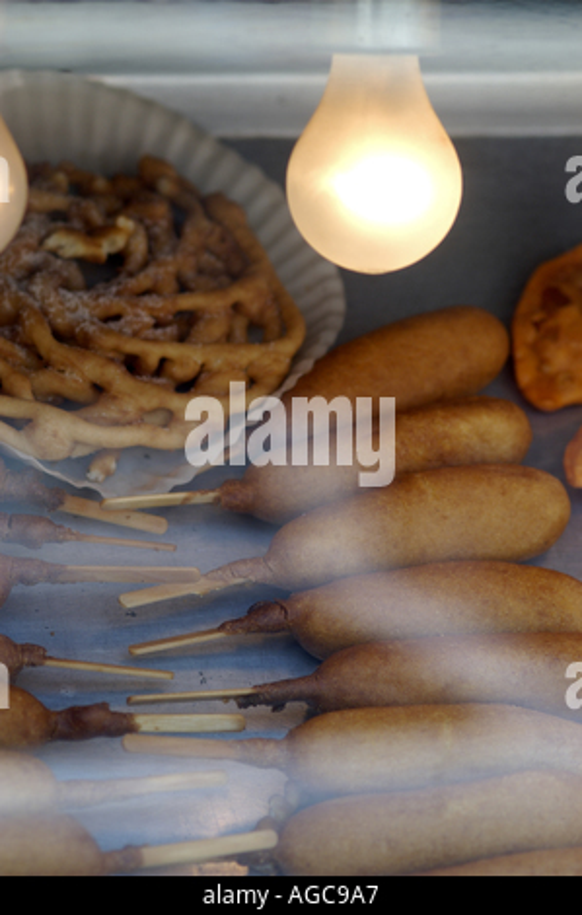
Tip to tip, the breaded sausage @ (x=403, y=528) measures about 19.7 cm.
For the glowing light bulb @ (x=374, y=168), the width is 6.5 cm.
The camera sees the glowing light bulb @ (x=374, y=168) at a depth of 47.3 cm.
